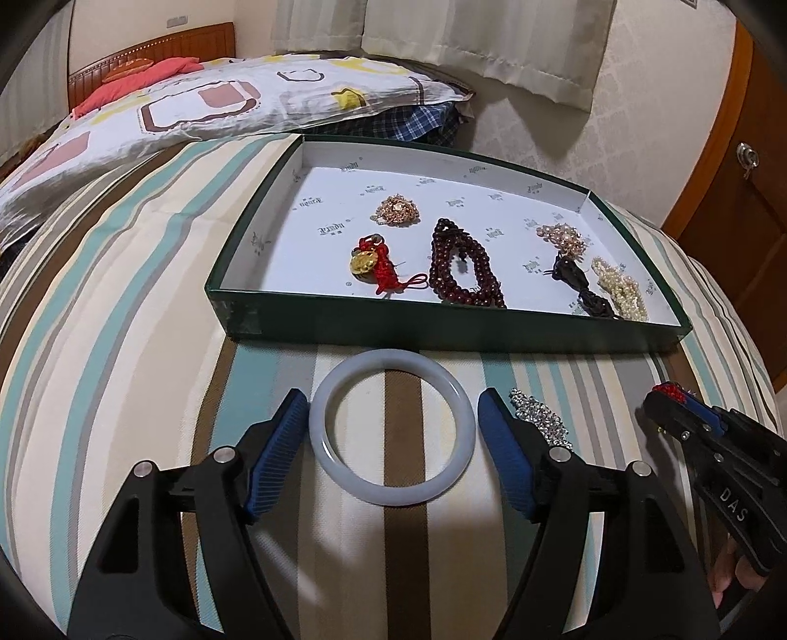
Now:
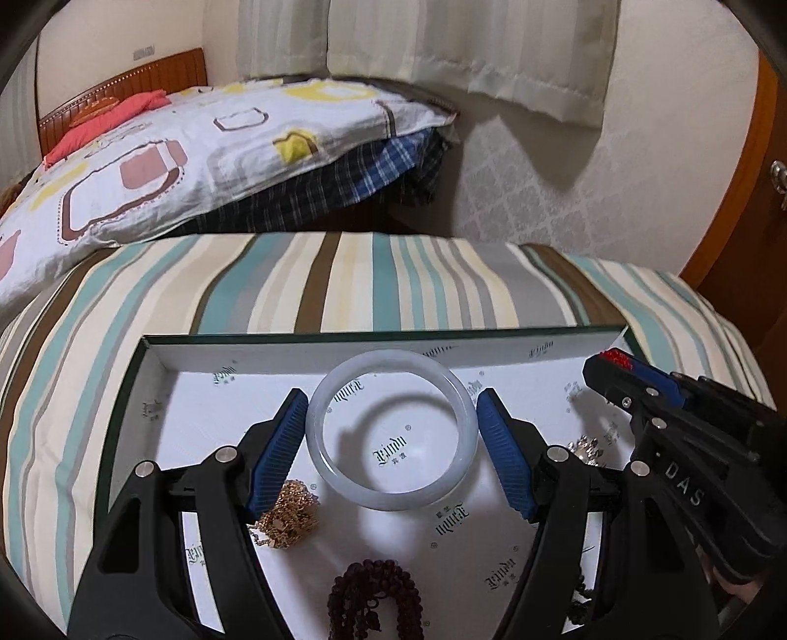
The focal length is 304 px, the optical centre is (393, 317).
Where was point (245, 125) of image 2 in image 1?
[306, 79]
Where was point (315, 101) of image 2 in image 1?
[359, 71]
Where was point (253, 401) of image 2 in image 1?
[369, 177]
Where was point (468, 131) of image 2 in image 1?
[480, 110]
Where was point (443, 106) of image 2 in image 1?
[461, 87]
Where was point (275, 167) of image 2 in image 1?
[333, 110]
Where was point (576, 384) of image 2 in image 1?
[557, 212]
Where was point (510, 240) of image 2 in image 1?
hidden
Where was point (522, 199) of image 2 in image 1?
hidden
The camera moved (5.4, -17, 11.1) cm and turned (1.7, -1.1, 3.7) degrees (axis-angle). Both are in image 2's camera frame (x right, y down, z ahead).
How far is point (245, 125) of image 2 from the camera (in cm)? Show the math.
Same point in image 1: (306, 79)
Lens distortion: too large to triangulate
Depth ≈ 46.2 cm
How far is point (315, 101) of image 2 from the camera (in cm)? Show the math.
Same point in image 1: (359, 71)
Lens distortion: too large to triangulate
Depth ≈ 55.8 cm
